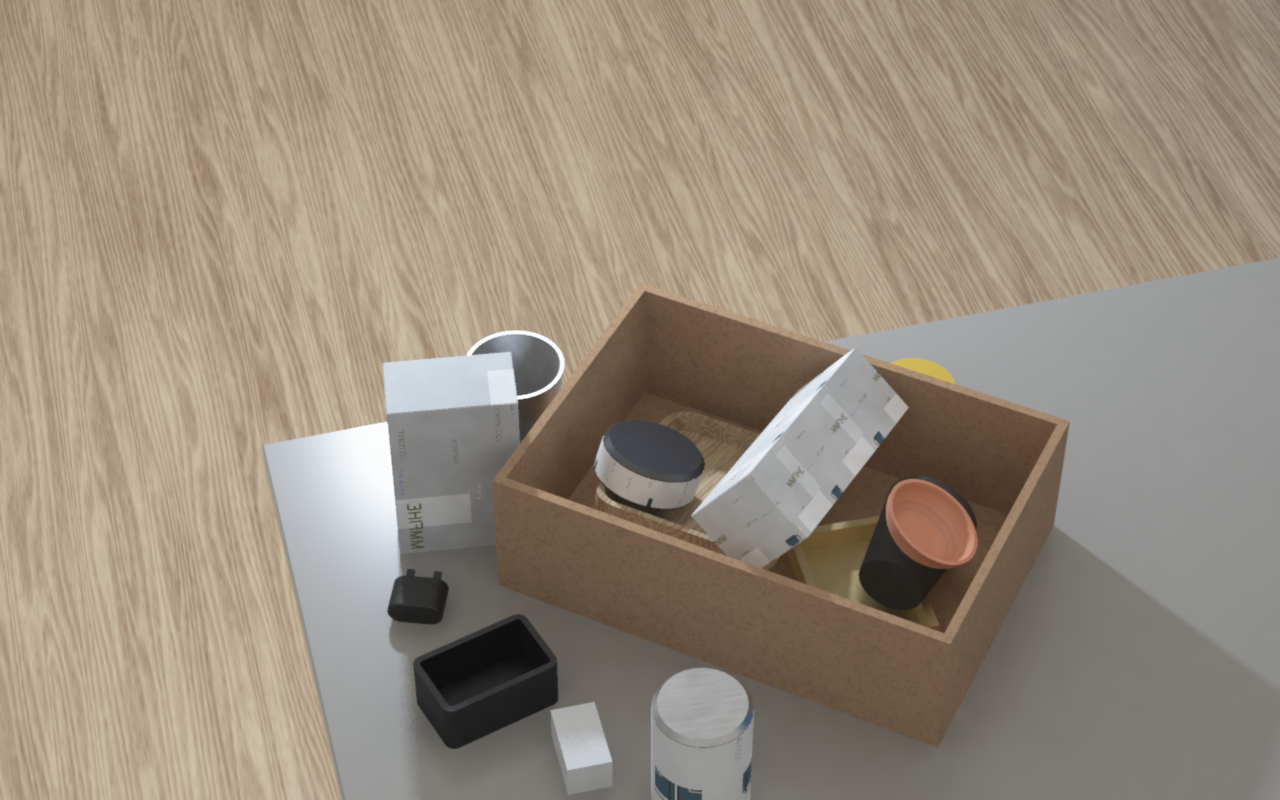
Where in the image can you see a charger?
(418, 598)

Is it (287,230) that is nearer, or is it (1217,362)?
(1217,362)

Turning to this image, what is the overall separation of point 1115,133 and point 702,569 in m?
2.253

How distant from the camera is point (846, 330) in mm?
3723

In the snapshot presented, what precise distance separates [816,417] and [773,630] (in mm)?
173

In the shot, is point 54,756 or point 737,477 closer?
point 737,477

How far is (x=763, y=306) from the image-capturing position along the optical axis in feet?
12.338

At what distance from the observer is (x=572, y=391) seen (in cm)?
210.2

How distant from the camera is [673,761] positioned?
1.872 metres

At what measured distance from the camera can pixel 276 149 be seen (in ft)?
13.215

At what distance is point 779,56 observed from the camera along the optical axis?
13.773 feet

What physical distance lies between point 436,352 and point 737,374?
1.540 m

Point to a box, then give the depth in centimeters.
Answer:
[449,446], 205.3 centimeters

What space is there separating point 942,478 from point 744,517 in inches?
10.16

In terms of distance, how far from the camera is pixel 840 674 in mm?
1981

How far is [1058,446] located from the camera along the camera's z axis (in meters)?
2.058

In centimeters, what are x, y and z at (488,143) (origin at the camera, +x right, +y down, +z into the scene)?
(-23.5, -39.7, 403.7)

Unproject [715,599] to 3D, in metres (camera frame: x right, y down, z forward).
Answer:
(0.058, 0.152, 1.992)

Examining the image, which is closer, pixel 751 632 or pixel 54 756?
pixel 751 632
